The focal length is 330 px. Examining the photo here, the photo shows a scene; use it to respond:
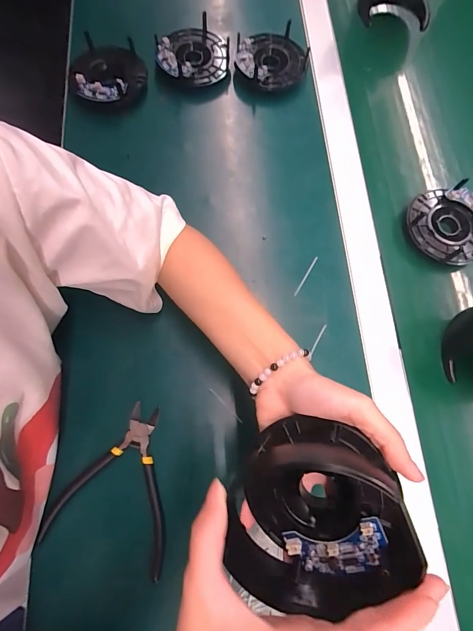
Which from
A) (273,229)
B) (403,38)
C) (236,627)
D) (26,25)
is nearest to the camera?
(236,627)

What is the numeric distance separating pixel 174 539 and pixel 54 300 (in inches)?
9.58

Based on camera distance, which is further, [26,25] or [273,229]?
[26,25]

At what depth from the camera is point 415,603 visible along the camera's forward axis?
0.506 ft

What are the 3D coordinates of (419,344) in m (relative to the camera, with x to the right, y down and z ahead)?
(0.237, 0.038, 0.427)

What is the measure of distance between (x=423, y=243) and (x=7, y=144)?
41.0 centimetres

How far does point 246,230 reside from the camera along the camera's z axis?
40.1 cm

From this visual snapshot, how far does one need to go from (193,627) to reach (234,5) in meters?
0.760

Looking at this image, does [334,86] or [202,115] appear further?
[334,86]

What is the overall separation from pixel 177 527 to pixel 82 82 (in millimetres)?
527

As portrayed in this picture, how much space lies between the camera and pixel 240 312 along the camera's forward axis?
0.273 meters

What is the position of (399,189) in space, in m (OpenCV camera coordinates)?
(0.211, -0.164, 0.427)

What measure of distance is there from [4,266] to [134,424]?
7.38 inches

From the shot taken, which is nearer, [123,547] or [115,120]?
[123,547]

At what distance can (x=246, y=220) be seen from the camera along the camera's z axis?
0.405m

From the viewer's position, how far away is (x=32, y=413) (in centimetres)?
25.7

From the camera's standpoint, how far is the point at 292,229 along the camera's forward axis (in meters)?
0.399

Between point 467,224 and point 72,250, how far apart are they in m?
0.432

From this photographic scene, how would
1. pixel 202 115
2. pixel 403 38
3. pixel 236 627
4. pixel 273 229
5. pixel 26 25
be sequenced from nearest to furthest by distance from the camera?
1. pixel 236 627
2. pixel 273 229
3. pixel 202 115
4. pixel 403 38
5. pixel 26 25

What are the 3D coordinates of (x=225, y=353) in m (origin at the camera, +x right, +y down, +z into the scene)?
(-0.009, 0.032, 0.274)

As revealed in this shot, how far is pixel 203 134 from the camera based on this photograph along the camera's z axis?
41.8cm

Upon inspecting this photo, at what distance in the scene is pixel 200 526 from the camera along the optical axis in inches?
7.30

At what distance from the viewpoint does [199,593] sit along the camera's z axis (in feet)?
0.569
